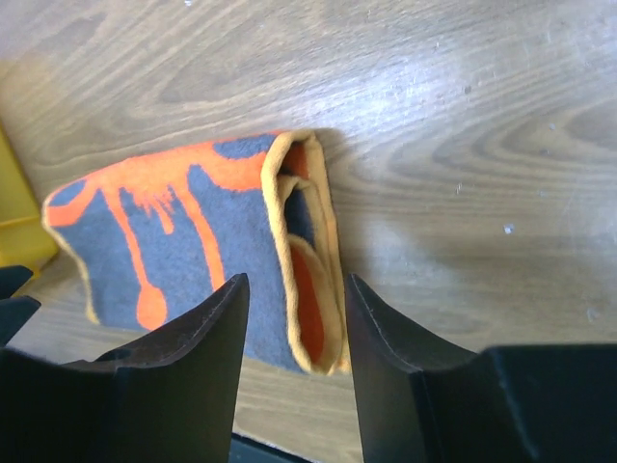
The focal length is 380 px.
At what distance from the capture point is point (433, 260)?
0.553 ft

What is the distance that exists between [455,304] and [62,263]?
0.39 meters

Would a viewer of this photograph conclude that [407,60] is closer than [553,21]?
No

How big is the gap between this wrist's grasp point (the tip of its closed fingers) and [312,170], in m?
0.06

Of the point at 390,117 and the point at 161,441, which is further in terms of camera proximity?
the point at 390,117

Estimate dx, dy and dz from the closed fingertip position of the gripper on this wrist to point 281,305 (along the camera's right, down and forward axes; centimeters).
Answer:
(-0.8, 1.4, 3.0)

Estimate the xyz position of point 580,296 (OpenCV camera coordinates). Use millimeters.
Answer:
(101, 24, 140)

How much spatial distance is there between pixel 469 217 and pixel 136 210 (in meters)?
0.21

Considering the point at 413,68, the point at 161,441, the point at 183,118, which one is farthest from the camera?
the point at 183,118

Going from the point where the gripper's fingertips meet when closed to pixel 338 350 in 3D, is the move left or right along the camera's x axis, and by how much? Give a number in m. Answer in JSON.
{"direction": "right", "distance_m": 0.020}

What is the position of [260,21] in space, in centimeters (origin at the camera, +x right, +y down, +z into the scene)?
(-2.5, -10.4, 18.4)

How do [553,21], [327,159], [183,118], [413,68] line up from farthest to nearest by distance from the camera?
[183,118] > [327,159] > [413,68] > [553,21]

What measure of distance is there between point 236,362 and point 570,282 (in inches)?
4.93

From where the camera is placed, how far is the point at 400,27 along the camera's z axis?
0.15m

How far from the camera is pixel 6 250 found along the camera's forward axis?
0.34m

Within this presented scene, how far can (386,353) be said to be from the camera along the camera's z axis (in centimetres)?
7.5

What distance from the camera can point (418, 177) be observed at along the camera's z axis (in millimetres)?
162

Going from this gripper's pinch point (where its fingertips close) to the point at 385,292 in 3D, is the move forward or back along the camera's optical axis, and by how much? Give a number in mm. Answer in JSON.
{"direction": "forward", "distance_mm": 37}

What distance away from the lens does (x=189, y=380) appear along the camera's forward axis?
0.08 metres

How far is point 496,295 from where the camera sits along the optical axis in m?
0.16

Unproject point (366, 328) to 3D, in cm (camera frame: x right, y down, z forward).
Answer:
(1.4, 2.3, 9.3)

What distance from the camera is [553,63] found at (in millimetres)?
126

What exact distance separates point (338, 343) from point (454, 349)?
0.12 m

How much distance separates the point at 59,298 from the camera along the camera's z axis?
422 millimetres

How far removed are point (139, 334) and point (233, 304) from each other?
258 mm

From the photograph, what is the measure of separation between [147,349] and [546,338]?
0.15 m
